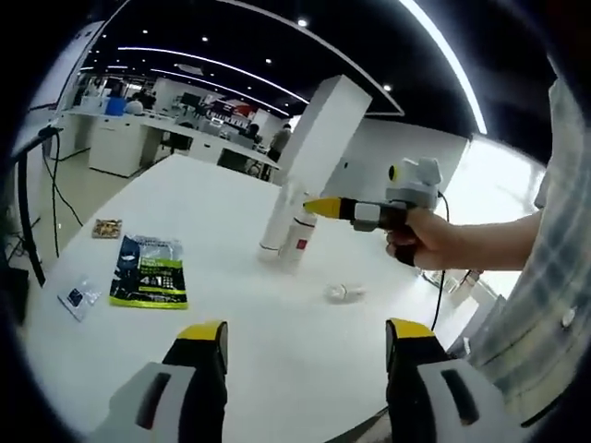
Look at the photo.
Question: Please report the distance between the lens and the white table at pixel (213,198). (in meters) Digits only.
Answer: 0.560

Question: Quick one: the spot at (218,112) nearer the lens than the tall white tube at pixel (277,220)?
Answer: no

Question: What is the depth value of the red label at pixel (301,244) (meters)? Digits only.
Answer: 0.373

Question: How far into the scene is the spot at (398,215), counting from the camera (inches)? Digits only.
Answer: 8.7

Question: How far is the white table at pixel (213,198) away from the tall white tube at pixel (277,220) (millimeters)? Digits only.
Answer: 313

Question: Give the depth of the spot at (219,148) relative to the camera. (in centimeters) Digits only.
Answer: 193.6

